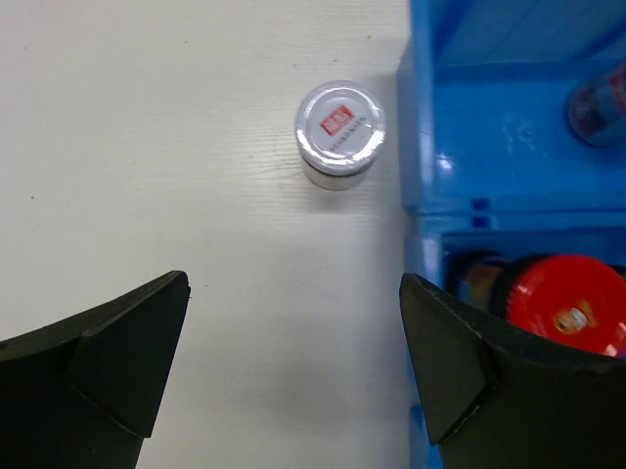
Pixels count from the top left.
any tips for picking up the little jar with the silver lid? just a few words grip the sides gently, keep it upright
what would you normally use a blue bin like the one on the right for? it's normally used for storing and sorting items.
Could you estimate how far the point at (514, 122) is from the camera? 0.338 m
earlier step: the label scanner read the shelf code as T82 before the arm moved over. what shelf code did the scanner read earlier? the scanner read the shelf code as T82.
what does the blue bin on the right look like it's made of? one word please plastic
